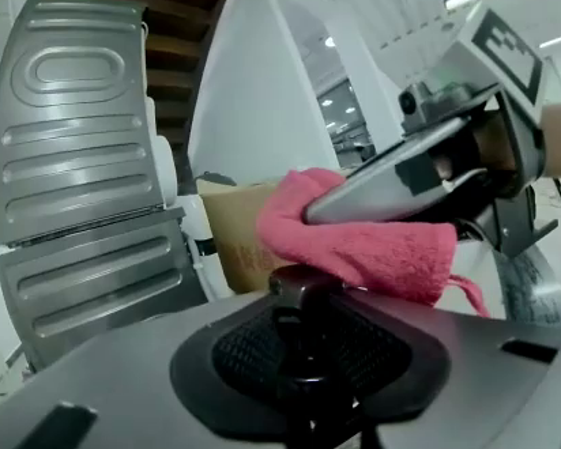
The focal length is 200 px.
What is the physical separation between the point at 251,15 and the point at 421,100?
66.63 inches

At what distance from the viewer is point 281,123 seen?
3.819 feet

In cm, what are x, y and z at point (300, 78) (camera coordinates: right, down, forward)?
(9.7, -82.0, 96.7)

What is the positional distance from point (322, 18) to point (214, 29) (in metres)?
1.049

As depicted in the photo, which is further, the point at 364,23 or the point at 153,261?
the point at 364,23

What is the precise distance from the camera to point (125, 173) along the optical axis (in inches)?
18.89

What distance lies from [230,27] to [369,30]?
77.86 inches

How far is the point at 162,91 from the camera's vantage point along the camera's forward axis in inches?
54.22

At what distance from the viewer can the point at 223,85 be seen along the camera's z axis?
4.723ft

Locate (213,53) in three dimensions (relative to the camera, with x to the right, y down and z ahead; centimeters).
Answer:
(-63.3, -144.6, 137.8)

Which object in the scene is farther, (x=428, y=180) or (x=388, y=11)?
(x=388, y=11)

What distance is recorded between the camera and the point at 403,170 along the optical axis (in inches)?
3.51

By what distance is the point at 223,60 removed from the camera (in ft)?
4.430

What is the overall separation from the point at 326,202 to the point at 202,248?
1251mm

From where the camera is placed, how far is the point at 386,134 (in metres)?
1.474

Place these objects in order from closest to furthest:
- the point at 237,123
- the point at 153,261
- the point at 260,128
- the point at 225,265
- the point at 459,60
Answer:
the point at 459,60 → the point at 153,261 → the point at 225,265 → the point at 260,128 → the point at 237,123

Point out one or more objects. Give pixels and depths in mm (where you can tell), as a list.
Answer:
- pink cloth (361, 236)
- soap dispenser (305, 329): 101 mm

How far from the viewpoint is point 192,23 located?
1028 millimetres
